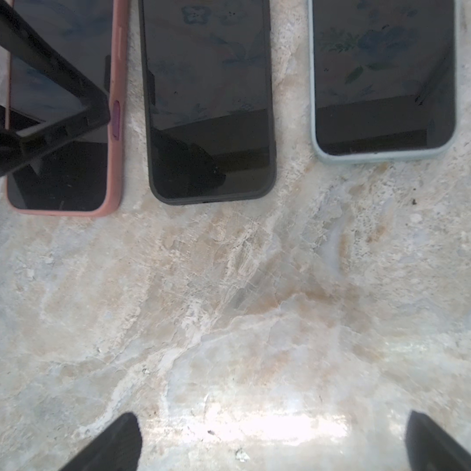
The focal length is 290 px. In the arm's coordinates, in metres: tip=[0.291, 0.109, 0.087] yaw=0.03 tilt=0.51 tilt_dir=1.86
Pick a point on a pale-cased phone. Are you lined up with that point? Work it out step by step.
Pale-cased phone: at (383, 77)
Going straight down, the gripper lands at: (289, 358)
Gap right in the image ≈ 0.050 m
Gap up in the image ≈ 0.140 m
Image right, in the arm's axes = (cos(yaw), sin(yaw)) = (cos(0.03), sin(0.03)) = (1.000, 0.030)
Image up, in the arm's axes = (-sin(yaw), cos(yaw)) = (-0.030, 1.000)
Move = gap right · image right + gap up · image up = 0.050 · (1.000, 0.030) + 0.140 · (-0.030, 1.000) = (0.046, 0.142) m
New position = tip + move = (0.291, 0.109) + (0.046, 0.142) = (0.337, 0.251) m
Length of the move = √(0.046² + 0.142²) = 0.149 m
Lined up (within 0.02 m)? 0.149 ≥ 0.02, so no
